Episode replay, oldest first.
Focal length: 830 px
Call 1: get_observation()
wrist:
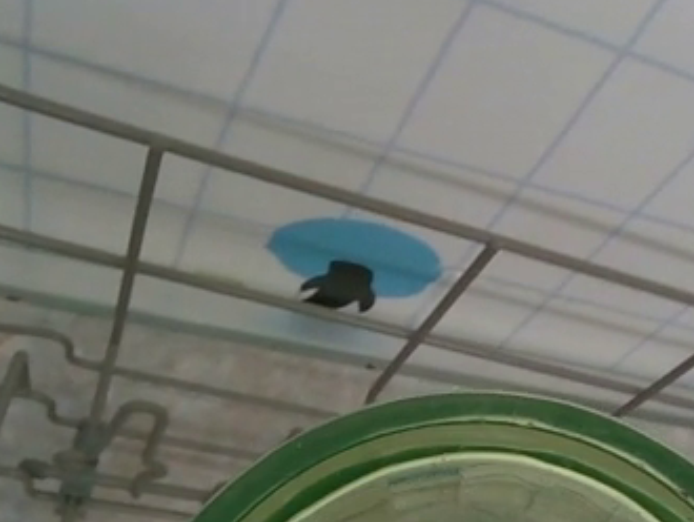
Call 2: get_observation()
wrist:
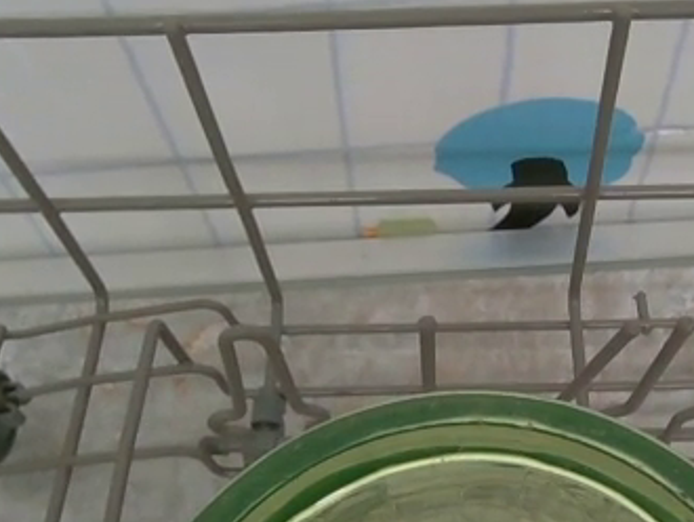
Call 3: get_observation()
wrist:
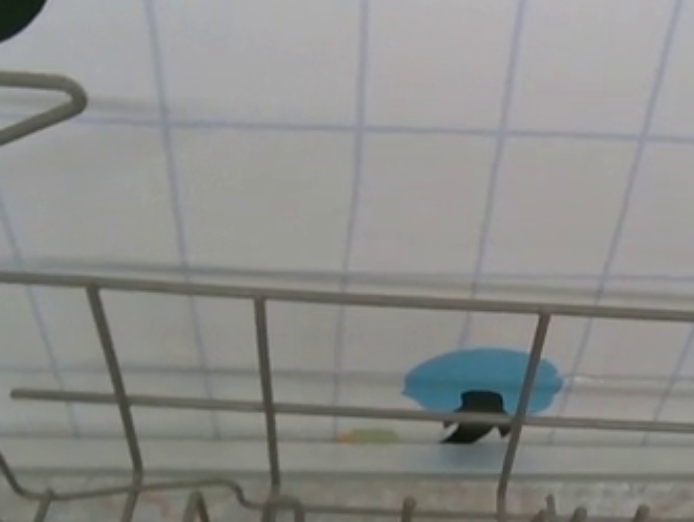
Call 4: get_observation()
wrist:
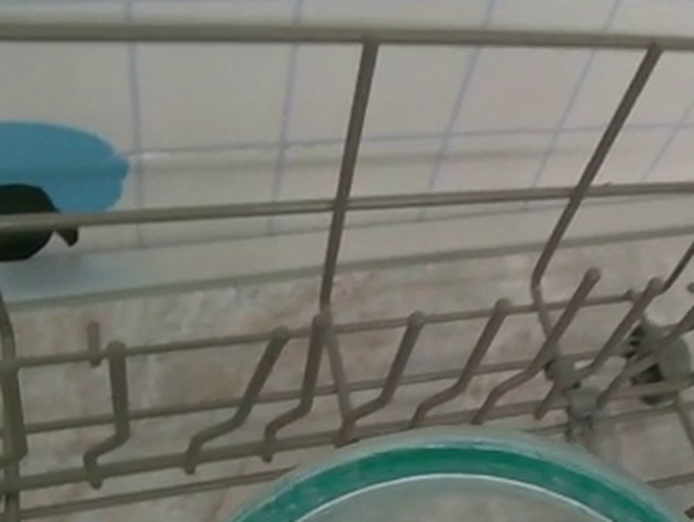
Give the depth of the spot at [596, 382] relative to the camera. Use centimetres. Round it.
32 cm.
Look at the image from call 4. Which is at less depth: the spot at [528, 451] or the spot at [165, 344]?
The spot at [528, 451].
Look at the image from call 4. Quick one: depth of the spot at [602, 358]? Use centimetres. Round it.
32 cm.
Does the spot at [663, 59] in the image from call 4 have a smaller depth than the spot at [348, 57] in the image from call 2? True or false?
False.
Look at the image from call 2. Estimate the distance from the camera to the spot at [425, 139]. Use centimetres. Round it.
36 cm.
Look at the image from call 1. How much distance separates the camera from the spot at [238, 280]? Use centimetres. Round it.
45 cm.
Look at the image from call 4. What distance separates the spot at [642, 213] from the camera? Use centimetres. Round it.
45 cm.
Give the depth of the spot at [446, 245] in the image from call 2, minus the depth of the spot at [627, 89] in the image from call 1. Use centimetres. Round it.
7 cm.
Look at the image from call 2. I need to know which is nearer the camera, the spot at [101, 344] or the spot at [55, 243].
The spot at [101, 344].
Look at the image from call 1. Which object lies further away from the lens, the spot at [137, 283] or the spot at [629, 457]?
The spot at [137, 283].
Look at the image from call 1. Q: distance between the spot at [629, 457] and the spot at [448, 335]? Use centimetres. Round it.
39 cm.
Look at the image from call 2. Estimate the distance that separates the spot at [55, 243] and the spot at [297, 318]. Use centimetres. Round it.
14 cm.
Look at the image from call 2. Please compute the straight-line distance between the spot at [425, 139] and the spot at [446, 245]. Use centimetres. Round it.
6 cm.
